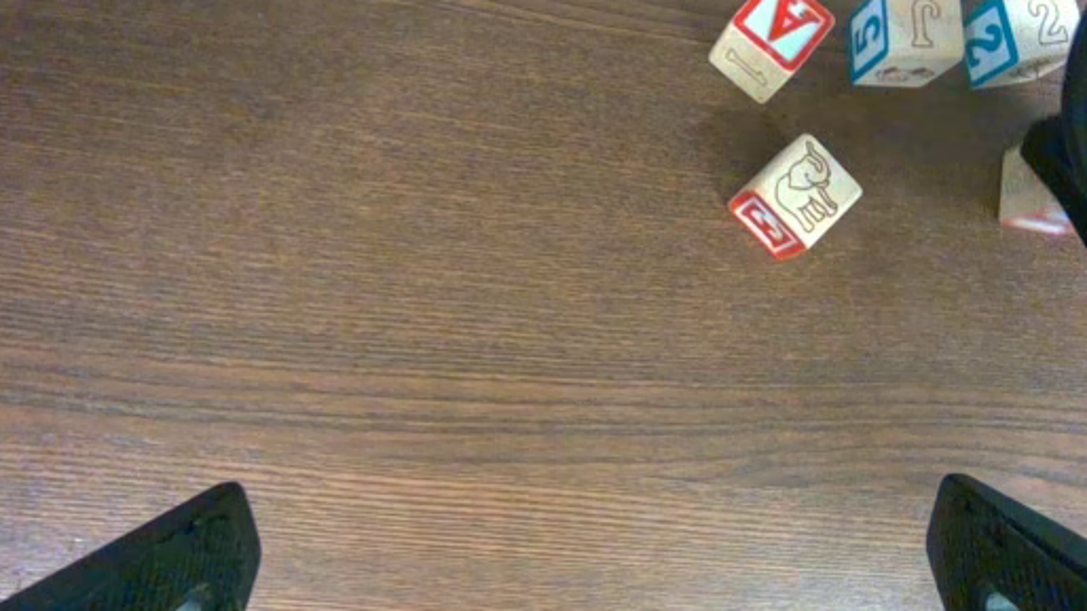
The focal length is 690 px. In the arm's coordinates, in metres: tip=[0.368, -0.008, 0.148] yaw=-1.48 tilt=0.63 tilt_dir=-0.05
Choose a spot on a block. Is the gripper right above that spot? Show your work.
Block: pixel (800, 191)
Spot straight below the gripper: (549, 436)
Error right in the picture: about 0.085 m
Error up in the picture: about 0.087 m
Picture right, in the arm's axes = (cos(yaw), sin(yaw)) = (cos(-1.48), sin(-1.48)) = (0.091, -0.996)
Picture up, in the arm's axes = (-sin(yaw), cos(yaw)) = (0.996, 0.091)
Move = error right * picture right + error up * picture up = 0.085 * (0.091, -0.996) + 0.087 * (0.996, 0.091) = (0.094, -0.077) m
New position = tip + move = (0.368, -0.008) + (0.094, -0.077) = (0.462, -0.085) m
Distance to move = sqrt(0.094^2 + (-0.077)^2) = 0.122 m
Lined up (within 0.02 m)? 0.122 >= 0.02, so no
